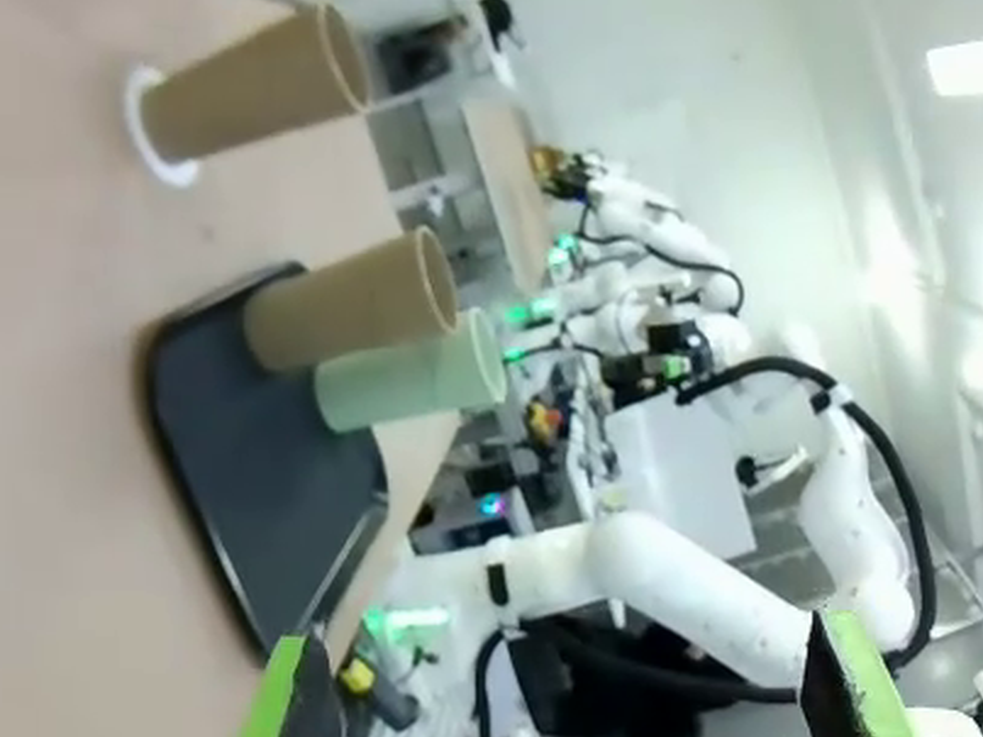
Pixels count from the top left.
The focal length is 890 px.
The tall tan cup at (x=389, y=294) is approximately 6.9 cm in width.
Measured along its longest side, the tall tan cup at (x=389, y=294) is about 17.1 cm.
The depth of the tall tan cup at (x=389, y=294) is 65.7 cm.
